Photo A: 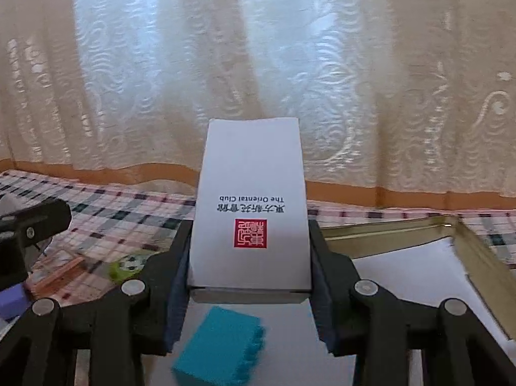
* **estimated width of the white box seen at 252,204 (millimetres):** 40
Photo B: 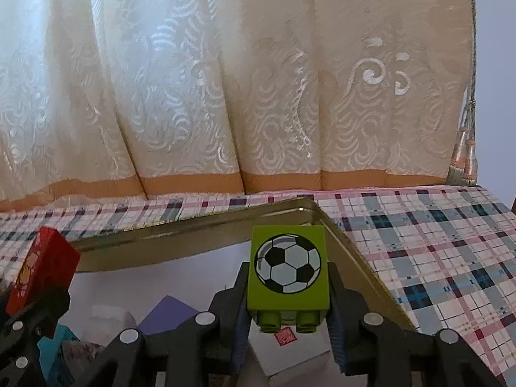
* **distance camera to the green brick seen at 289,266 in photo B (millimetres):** 99
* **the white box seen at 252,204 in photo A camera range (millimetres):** 109
